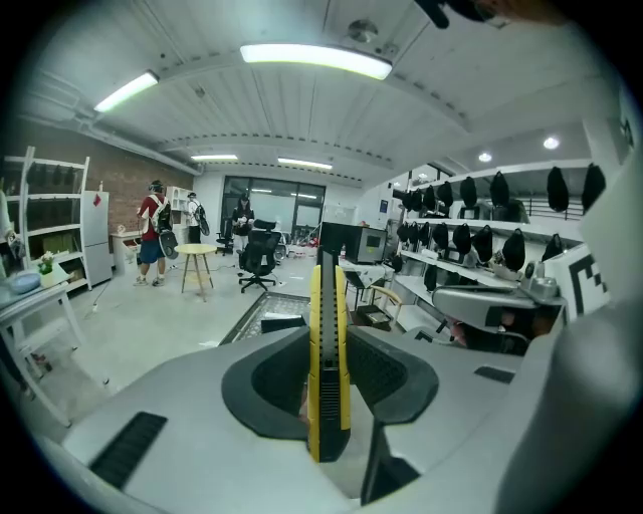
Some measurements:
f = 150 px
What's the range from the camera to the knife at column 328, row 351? around 0.089m
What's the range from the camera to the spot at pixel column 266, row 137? around 2.460m
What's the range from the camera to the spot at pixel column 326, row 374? around 0.085m
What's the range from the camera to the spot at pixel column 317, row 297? around 0.104m
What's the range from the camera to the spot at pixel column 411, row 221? around 1.716m
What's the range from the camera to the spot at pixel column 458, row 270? around 1.080m
